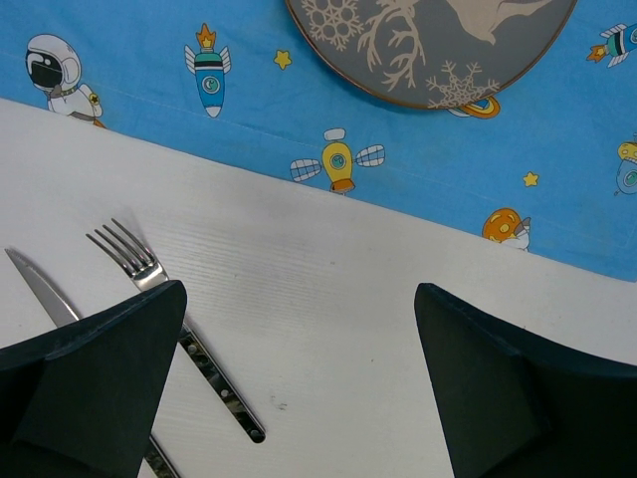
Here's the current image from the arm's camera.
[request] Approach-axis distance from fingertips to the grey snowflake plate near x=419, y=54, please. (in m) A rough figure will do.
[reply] 0.19 m
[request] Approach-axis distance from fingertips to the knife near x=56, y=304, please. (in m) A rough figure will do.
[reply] 0.06 m
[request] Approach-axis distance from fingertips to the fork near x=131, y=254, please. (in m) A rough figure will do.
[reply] 0.09 m
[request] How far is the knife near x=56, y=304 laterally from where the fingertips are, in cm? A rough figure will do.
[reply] left 18 cm
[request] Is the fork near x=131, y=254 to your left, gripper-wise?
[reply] yes
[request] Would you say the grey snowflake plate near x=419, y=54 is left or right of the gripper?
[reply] right
